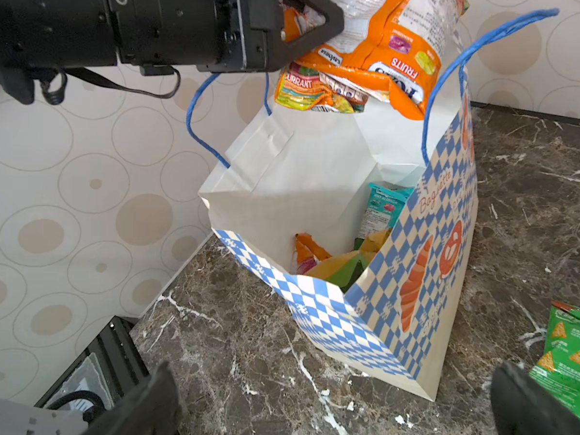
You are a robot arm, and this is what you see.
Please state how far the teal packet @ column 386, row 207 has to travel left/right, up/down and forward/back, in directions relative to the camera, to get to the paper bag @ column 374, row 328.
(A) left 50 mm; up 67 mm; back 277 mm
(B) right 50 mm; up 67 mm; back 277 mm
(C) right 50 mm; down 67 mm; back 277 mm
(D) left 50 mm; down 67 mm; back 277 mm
D
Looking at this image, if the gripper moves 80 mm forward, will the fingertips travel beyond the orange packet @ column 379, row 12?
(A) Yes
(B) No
B
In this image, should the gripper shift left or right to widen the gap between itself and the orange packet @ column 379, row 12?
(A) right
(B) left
B
